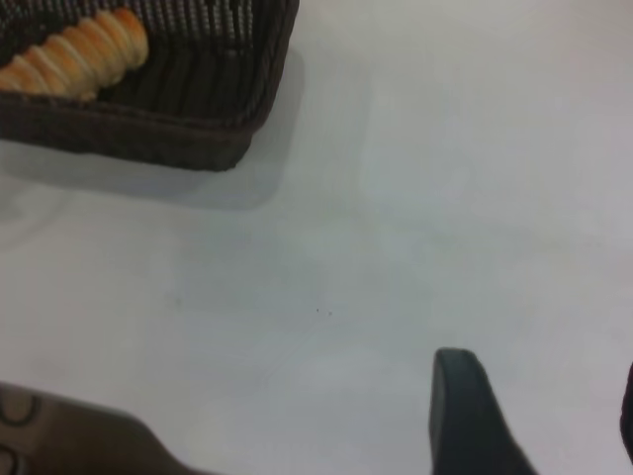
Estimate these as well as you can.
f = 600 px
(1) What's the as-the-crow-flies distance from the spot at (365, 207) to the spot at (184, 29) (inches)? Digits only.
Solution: 9.7
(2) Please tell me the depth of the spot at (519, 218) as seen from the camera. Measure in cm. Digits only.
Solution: 50.8
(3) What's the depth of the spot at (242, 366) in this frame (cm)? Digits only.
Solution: 44.4
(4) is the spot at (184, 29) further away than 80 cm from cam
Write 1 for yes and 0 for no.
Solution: 0
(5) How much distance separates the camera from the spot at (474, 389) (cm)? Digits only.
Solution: 10.6
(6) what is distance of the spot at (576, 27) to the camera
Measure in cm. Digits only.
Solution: 61.9
